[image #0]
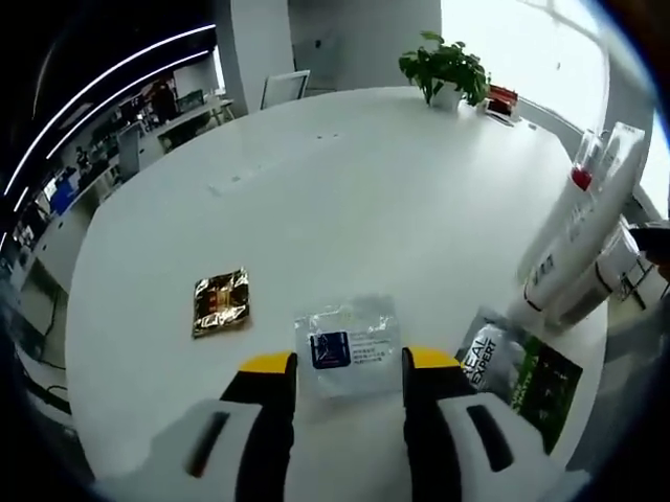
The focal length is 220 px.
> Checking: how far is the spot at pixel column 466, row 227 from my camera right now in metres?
0.228 m
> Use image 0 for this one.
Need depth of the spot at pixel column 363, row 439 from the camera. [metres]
0.106 m
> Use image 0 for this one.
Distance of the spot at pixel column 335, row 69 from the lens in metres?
2.265 m
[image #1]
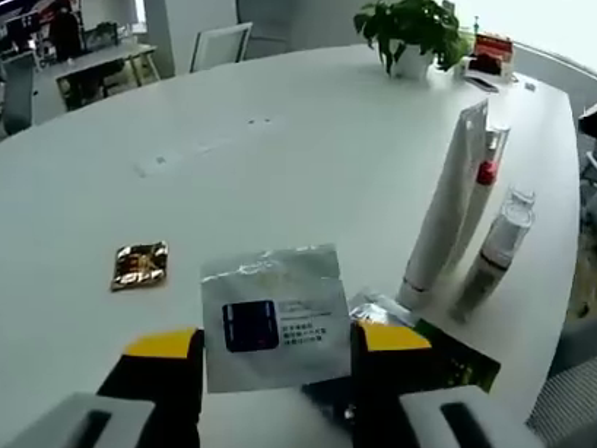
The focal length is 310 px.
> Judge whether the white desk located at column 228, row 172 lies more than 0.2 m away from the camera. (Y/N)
Y
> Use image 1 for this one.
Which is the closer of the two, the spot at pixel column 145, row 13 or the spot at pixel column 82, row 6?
the spot at pixel column 145, row 13
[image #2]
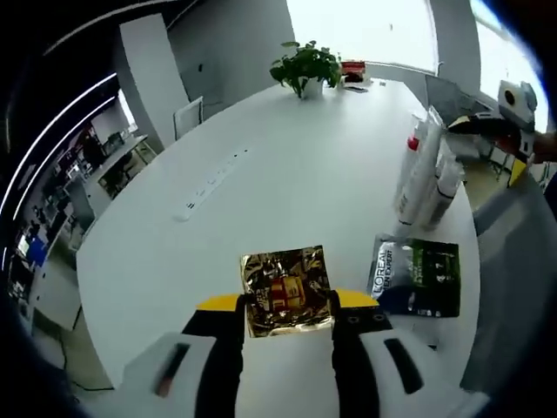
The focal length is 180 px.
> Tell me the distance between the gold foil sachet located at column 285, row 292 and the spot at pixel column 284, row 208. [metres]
0.226 m
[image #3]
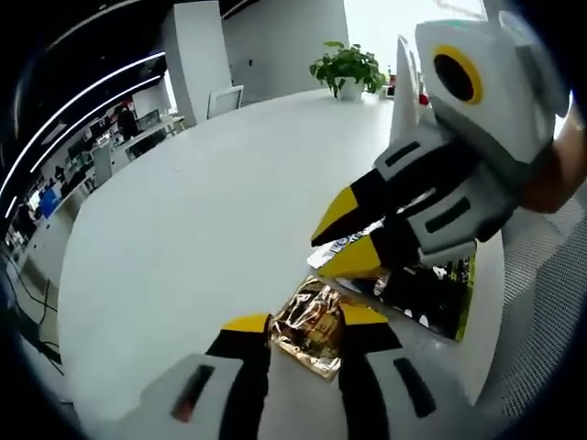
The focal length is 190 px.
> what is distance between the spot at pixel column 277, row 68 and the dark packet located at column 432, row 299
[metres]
3.261 m
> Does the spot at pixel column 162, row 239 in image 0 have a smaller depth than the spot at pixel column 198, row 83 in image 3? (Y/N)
Y
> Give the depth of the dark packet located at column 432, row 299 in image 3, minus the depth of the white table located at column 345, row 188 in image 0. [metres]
-0.166 m
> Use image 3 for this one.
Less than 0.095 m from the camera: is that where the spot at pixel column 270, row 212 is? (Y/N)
N
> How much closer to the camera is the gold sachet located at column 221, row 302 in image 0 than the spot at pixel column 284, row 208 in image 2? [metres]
0.151 m
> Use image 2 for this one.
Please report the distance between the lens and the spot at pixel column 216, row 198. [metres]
0.396 m
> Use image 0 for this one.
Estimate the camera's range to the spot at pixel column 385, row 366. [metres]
0.116 m
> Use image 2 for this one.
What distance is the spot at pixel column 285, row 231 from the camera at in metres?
0.298 m
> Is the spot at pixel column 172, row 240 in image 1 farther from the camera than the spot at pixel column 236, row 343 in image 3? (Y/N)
Y
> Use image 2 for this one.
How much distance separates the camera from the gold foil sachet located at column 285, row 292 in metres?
0.113 m
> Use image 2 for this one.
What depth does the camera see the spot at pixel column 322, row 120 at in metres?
0.589 m
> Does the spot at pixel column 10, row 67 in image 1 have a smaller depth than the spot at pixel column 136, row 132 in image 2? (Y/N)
Y
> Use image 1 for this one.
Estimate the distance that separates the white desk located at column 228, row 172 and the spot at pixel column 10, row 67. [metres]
3.298 m
